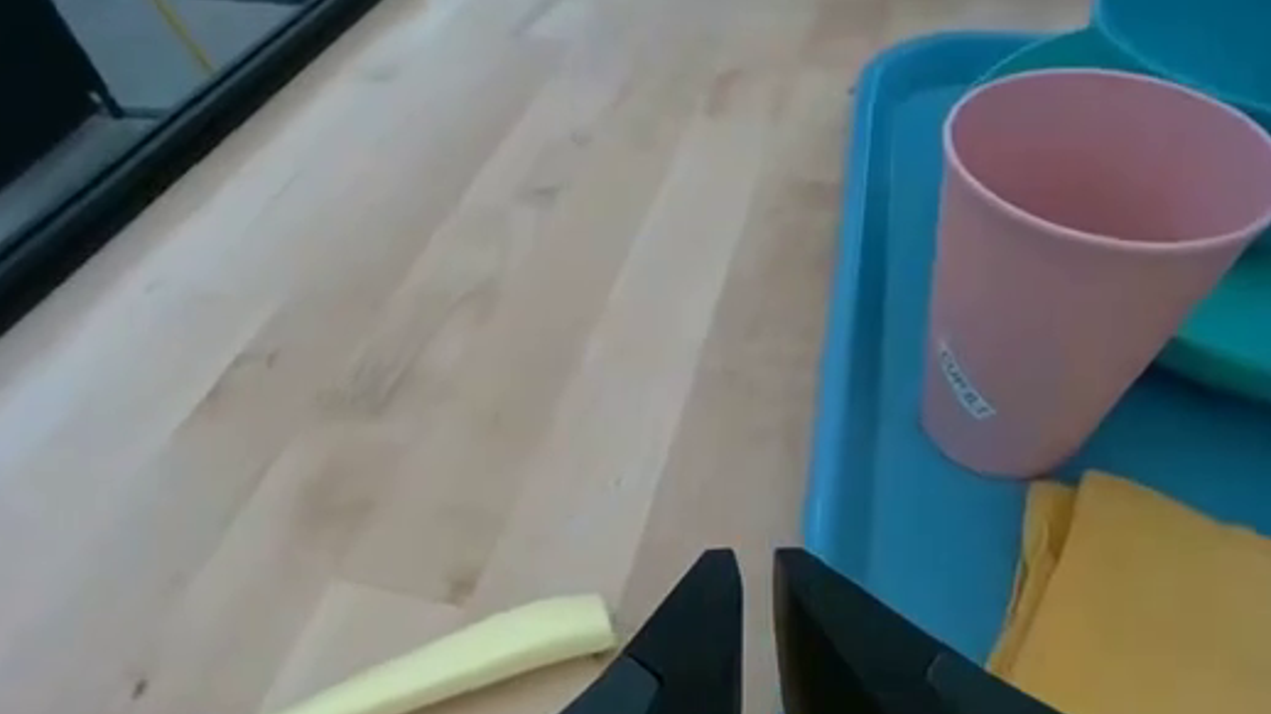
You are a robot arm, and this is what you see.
**Find the true width of the pink cup at <1088, 266>.**
Approx. 7.7 centimeters.

